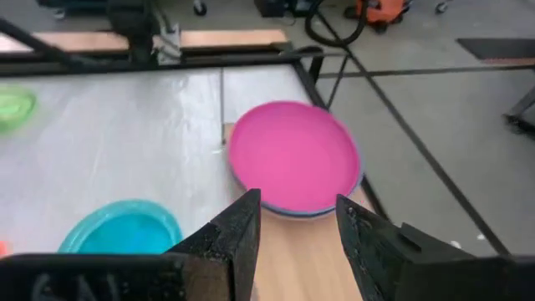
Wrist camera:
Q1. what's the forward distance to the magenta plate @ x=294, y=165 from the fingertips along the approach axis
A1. 0.274 meters

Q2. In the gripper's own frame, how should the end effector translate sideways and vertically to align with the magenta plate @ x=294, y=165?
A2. right: 0.027 meters and down: 0.105 meters

